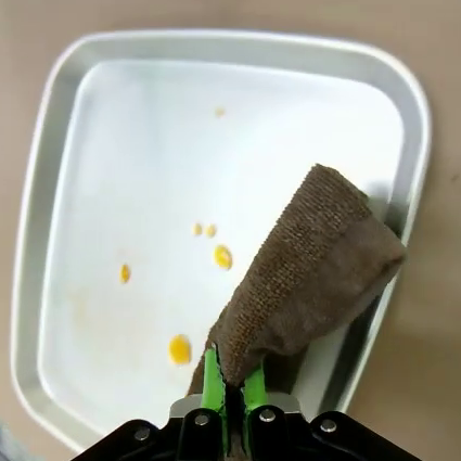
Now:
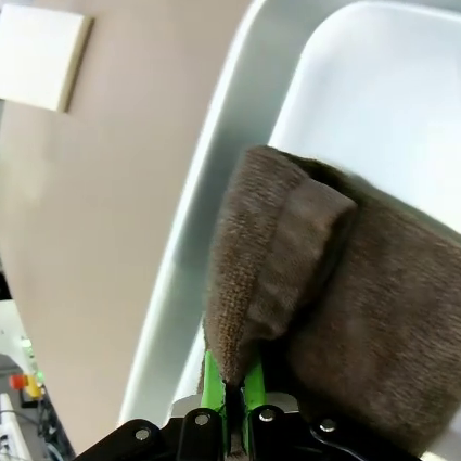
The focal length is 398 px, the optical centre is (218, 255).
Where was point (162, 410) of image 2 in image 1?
[40, 311]
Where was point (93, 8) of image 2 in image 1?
out of view
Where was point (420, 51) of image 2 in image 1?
[126, 81]
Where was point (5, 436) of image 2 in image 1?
out of view
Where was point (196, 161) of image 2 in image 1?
[35, 154]
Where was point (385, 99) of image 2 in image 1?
[114, 106]
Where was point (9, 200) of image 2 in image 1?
out of view
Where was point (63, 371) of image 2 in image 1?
out of view
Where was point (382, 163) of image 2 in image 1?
[115, 134]
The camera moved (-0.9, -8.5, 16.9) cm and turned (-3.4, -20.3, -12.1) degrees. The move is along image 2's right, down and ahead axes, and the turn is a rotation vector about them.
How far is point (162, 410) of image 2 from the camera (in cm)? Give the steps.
Match in image 1: (40, 311)
Lens distortion: too large to triangulate
Estimated depth ≈ 22.6 cm
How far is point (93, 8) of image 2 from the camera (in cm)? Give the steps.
Match in image 1: out of view, so can't triangulate
Estimated depth ≈ 34.8 cm
